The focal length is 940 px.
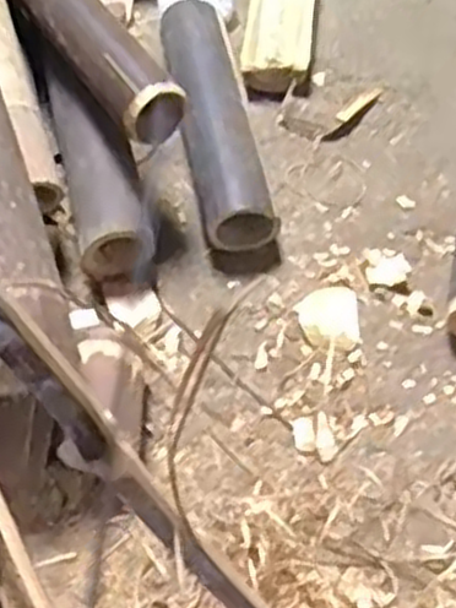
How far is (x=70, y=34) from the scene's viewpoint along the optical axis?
2.681 feet

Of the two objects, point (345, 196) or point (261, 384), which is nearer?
point (261, 384)

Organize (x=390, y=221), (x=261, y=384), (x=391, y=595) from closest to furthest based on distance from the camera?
1. (x=391, y=595)
2. (x=261, y=384)
3. (x=390, y=221)

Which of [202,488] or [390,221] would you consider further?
[390,221]

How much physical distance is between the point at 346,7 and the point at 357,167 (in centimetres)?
20.8

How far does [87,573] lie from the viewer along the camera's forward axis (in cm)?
67.9

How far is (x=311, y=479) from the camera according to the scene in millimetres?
724

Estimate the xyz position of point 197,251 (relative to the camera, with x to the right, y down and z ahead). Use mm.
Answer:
(-27, -46, 833)

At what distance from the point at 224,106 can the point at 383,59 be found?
20.2cm

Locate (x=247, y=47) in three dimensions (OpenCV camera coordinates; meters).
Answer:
(0.018, -0.256, 0.952)

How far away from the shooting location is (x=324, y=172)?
34.90 inches

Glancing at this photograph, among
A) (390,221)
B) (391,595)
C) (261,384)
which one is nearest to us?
(391,595)

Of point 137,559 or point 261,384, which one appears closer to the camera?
point 137,559

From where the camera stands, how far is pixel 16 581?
675mm

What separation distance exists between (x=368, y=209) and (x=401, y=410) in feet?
0.656

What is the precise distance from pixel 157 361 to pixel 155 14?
0.418m

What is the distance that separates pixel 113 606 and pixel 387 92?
0.557 meters

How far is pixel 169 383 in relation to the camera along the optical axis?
0.777 metres

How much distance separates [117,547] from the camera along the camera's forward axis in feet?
2.268

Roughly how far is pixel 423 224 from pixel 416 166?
0.221ft

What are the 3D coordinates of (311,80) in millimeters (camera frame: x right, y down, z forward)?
(81, -218, 932)

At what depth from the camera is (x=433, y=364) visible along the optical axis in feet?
2.569

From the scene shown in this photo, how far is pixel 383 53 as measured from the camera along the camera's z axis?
0.965 metres
